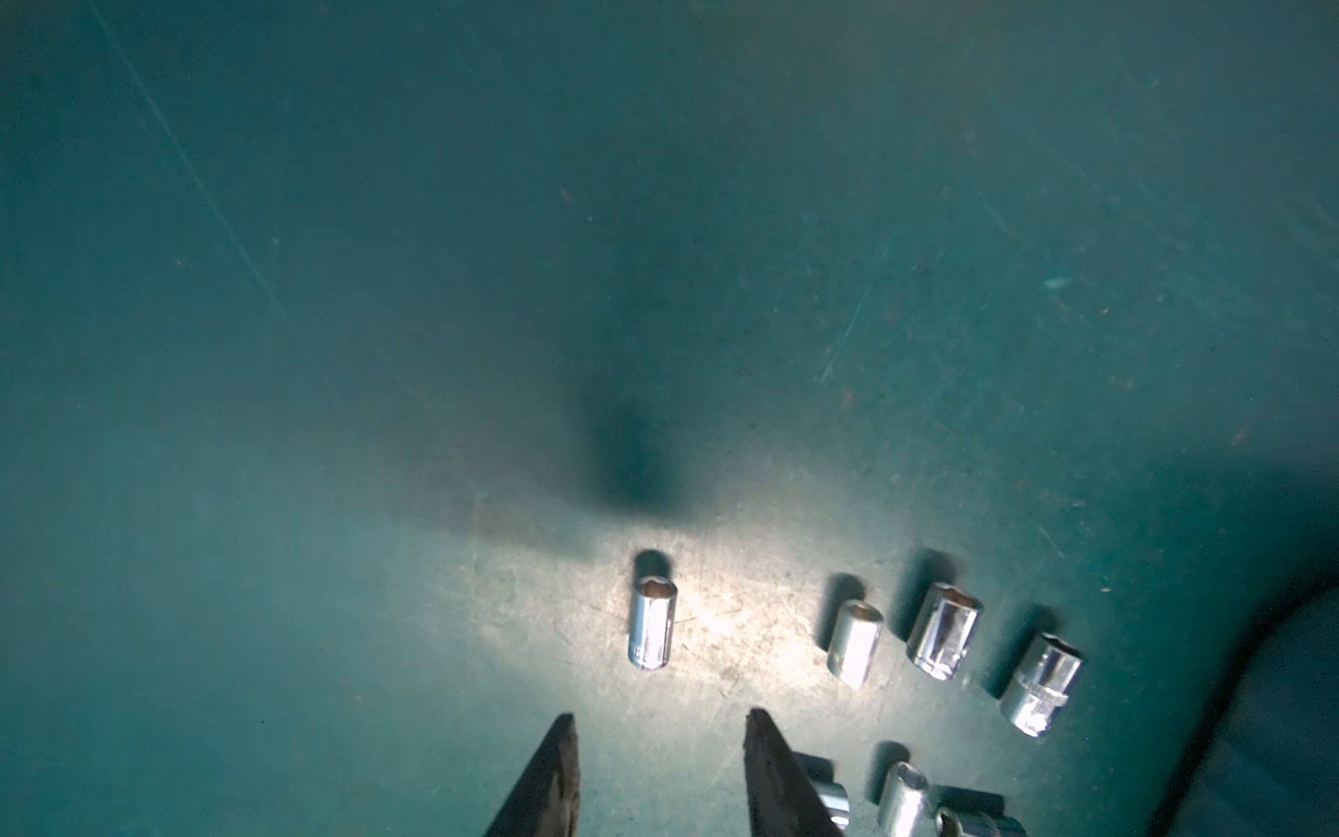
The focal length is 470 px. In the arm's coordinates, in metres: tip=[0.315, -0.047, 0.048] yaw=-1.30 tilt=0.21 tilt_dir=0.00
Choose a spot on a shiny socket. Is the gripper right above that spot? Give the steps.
Shiny socket: pixel (653, 602)
Spot straight below the gripper: (659, 617)
Offset right in the image ≈ -0.001 m
Offset up in the image ≈ 0.004 m
Image right, in the arm's axes = (cos(yaw), sin(yaw)) = (cos(-1.30), sin(-1.30)) = (0.267, -0.964)
Image up, in the arm's axes = (-sin(yaw), cos(yaw)) = (0.964, 0.267)
Move = offset right × image right + offset up × image up = -0.001 × (0.267, -0.964) + 0.004 × (0.964, 0.267) = (0.004, 0.002) m
New position = tip + move = (0.315, -0.047) + (0.004, 0.002) = (0.319, -0.045) m
Length of the move = √(0.004² + 0.002²) = 0.004 m
Lined up (within 0.02 m)? 0.004 < 0.02, so yes
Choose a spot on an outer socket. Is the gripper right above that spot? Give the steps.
Outer socket: pixel (941, 632)
Spot straight below the gripper: (659, 617)
Offset right in the image ≈ 0.075 m
Offset up in the image ≈ -0.006 m
Image right, in the arm's axes = (cos(yaw), sin(yaw)) = (cos(-1.30), sin(-1.30)) = (0.267, -0.964)
Image up, in the arm's axes = (-sin(yaw), cos(yaw)) = (0.964, 0.267)
Move = offset right × image right + offset up × image up = 0.075 × (0.267, -0.964) + (-0.006) × (0.964, 0.267) = (0.014, -0.074) m
New position = tip + move = (0.315, -0.047) + (0.014, -0.074) = (0.329, -0.121) m
Length of the move = √(0.014² + (-0.074)²) = 0.075 m
Lined up (within 0.02 m)? 0.075 ≥ 0.02, so no
